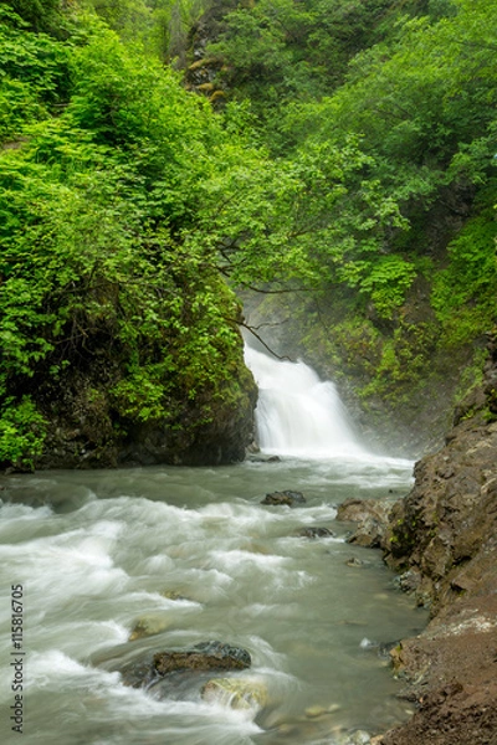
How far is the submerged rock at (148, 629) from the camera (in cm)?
417.2
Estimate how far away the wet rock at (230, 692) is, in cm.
325.4
